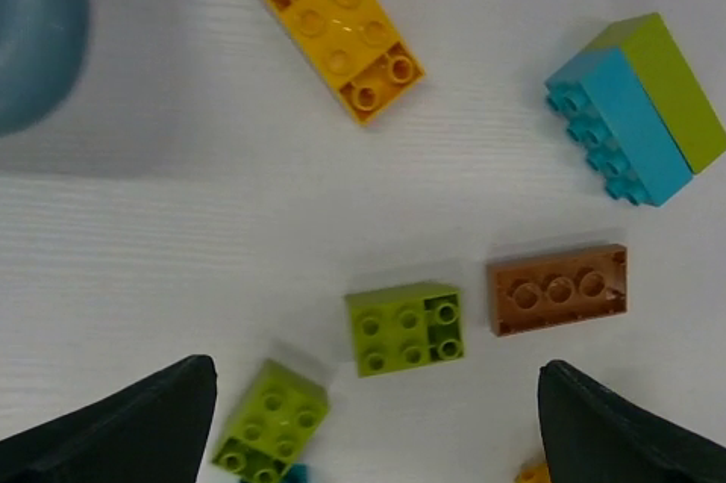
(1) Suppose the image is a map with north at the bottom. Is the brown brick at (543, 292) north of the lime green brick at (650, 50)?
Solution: Yes.
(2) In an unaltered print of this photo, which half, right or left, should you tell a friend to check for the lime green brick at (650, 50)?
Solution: Right.
